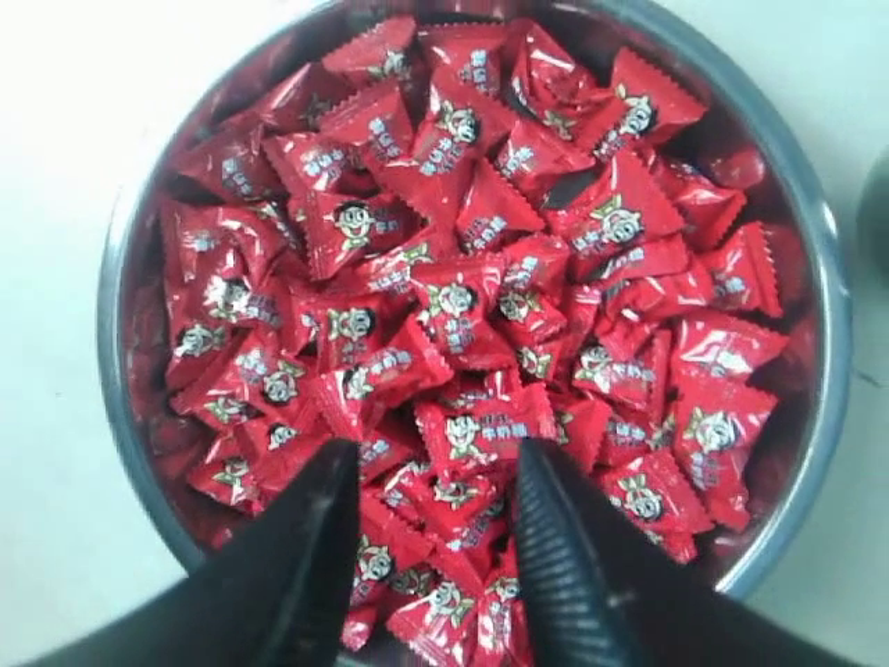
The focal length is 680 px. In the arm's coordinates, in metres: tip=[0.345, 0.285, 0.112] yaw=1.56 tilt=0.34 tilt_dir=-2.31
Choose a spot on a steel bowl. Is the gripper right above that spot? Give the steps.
Steel bowl: at (742, 125)
Where the gripper would land: (520, 359)
Offset right in the image ≈ 0.059 m
Offset up in the image ≈ 0.073 m
Image right, in the arm's axes = (cos(yaw), sin(yaw)) = (cos(1.56), sin(1.56)) = (0.011, 1.000)
Image up, in the arm's axes = (-sin(yaw), cos(yaw)) = (-1.000, 0.011)
Move = offset right × image right + offset up × image up = 0.059 × (0.011, 1.000) + 0.073 × (-1.000, 0.011) = (-0.072, 0.060) m
Target = tip + move = (0.345, 0.285) + (-0.072, 0.060) = (0.273, 0.345) m
Distance to move = √((-0.072)² + 0.060²) = 0.094 m
Lined up (within 0.02 m)? 0.094 ≥ 0.02, so no
